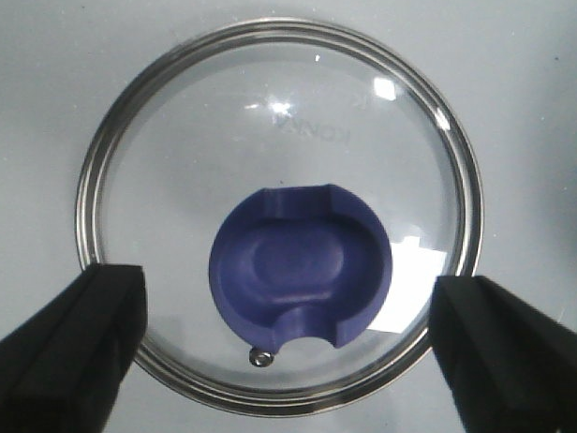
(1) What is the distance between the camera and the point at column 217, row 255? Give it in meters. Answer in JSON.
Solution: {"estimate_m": 0.149}
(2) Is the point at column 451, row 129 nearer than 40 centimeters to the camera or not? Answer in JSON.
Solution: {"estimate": true}
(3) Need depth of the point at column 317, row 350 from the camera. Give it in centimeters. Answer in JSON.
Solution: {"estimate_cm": 22.2}
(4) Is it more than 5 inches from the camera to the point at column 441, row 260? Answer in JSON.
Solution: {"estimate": true}
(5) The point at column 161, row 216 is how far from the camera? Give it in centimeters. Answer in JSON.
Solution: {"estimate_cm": 20.2}
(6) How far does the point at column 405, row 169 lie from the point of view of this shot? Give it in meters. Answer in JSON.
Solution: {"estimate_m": 0.207}
